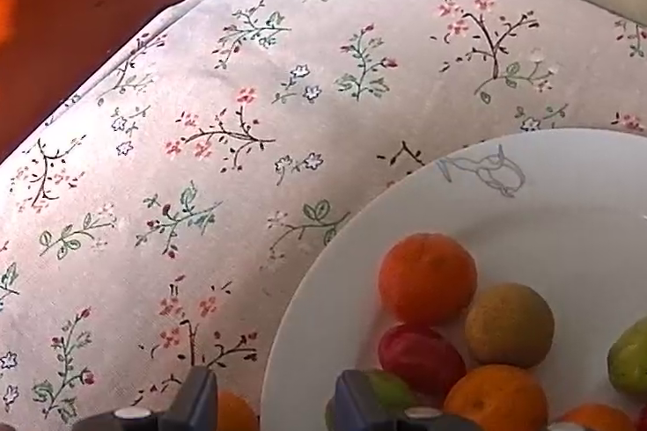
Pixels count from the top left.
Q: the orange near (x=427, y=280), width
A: 33 mm
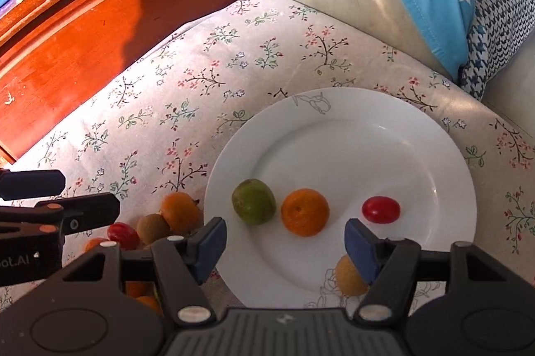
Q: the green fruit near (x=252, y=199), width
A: 29 mm
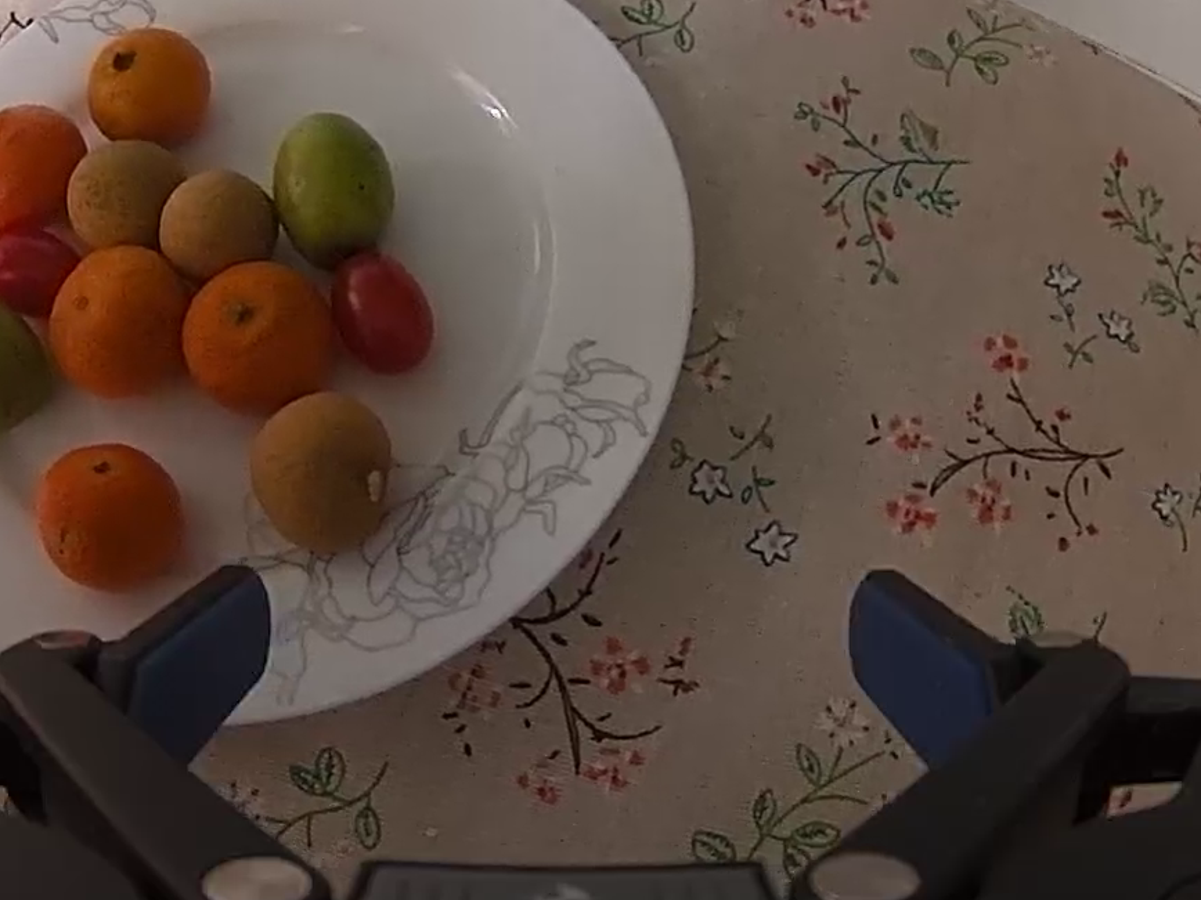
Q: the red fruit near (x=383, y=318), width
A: 19 mm
